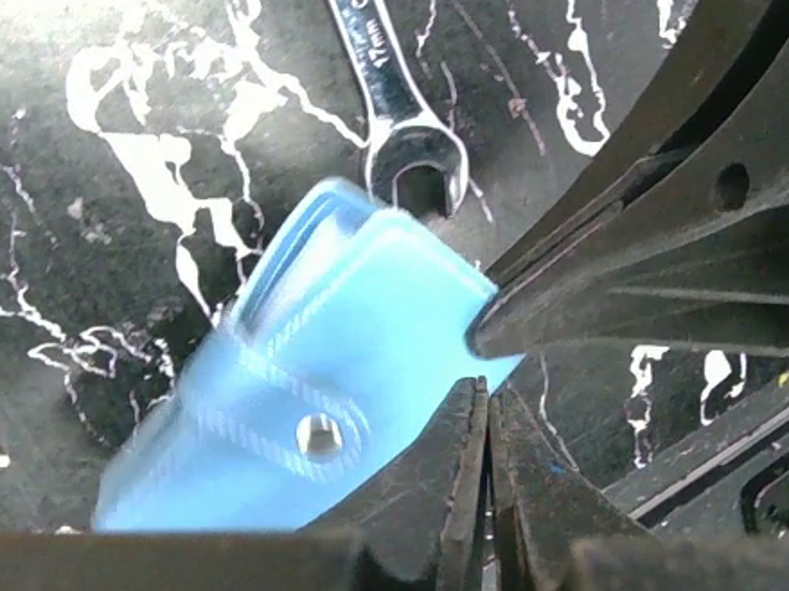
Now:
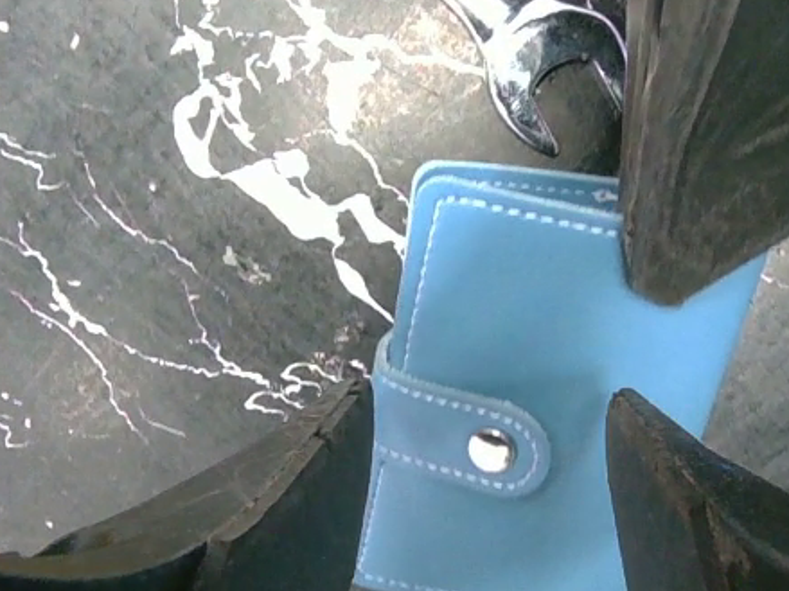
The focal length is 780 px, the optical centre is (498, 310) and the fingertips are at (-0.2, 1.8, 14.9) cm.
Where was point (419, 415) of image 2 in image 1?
[264, 394]
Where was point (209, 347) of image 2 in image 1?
[13, 286]
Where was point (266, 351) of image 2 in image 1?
[75, 307]
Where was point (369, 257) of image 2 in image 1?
[210, 254]
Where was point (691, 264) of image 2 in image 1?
[523, 339]
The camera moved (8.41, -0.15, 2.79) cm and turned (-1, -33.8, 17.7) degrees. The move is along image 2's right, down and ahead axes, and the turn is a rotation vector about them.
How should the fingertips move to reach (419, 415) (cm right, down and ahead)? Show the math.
Same point in image 1: (264, 394)
Lens distortion: small
Corrected for the turn = (264, 394) rotated by (1, 33.8, -17.7) degrees = (766, 376)
Parallax in x = 766 - 419 = 347 px
Pixels from centre = 766 - 498 = 268 px
Depth = (focal length * move right - pixels from centre * move ahead) / parallax = (780 * 8.41 - 268 * 2.79) / 347 = (6559.8 - 747.72) / 347 = 5812.08 / 347 = 16.7 cm
Right of the camera = (x - centre x) * depth / focal length = (419 - 498) * 16.7 / 780 = -1.7 cm
Down from the camera = (y - centre y) * depth / focal length = (415 - 310) * 16.7 / 780 = 2.2 cm
Offset = (right, down, depth) - fingertips = (-1.7, 2.2, 16.7) - (-0.2, 1.8, 14.9) = (-1.5, 0.4, 1.8) cm
Between the fingers? maybe
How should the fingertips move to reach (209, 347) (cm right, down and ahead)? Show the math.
Same point in image 1: (13, 286)
Lens distortion: small
Corrected for the turn = (13, 286) rotated by (1, 33.8, -17.7) degrees = (529, 338)
Parallax in x = 529 - 209 = 320 px
Pixels from centre = 529 - 498 = 31 px
Depth = (focal length * move right - pixels from centre * move ahead) / parallax = (780 * 8.41 - 31 * 2.79) / 320 = (6559.8 - 86.49) / 320 = 6473.31 / 320 = 20.2 cm
Right of the camera = (x - centre x) * depth / focal length = (209 - 498) * 20.2 / 780 = -7.5 cm
Down from the camera = (y - centre y) * depth / focal length = (347 - 310) * 20.2 / 780 = 1.0 cm
Offset = (right, down, depth) - fingertips = (-7.5, 1.0, 20.2) - (-0.2, 1.8, 14.9) = (-7.3, -0.8, 5.3) cm
Between the fingers? no
